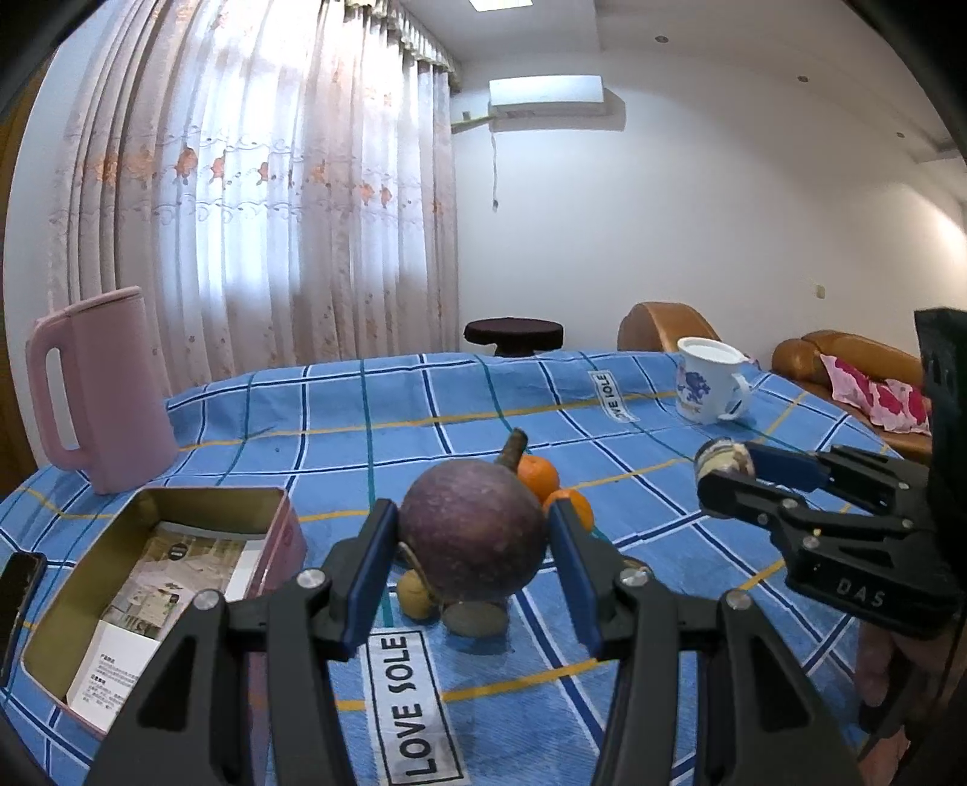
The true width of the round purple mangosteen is 1.6 inches.
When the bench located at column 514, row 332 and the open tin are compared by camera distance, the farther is the bench.
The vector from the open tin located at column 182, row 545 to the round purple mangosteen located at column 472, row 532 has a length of 10.4 inches.
